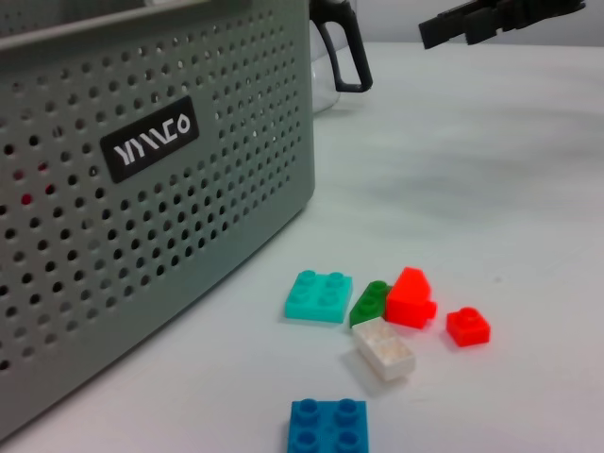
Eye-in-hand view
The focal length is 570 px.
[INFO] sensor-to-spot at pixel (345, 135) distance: 56 centimeters
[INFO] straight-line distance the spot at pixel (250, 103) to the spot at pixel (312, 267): 11 centimeters
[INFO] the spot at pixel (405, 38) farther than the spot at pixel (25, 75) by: 73 centimeters
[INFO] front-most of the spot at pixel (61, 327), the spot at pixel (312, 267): the spot at pixel (61, 327)
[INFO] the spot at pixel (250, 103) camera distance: 33 centimeters
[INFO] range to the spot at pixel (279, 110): 35 centimeters
